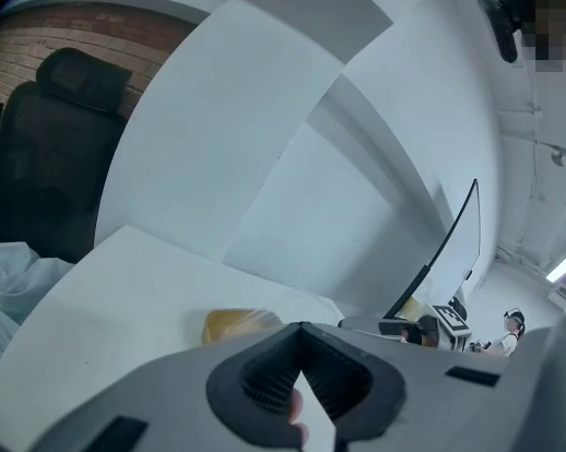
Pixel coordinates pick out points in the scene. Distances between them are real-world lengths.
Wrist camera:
distance from pixel (361, 143) to pixel (388, 118) is roughly 17.2 cm
Relative to the camera, pixel (295, 222) sits at a depth of 69.0 cm.
The range from the camera to pixel (361, 143) is 65.2 cm.
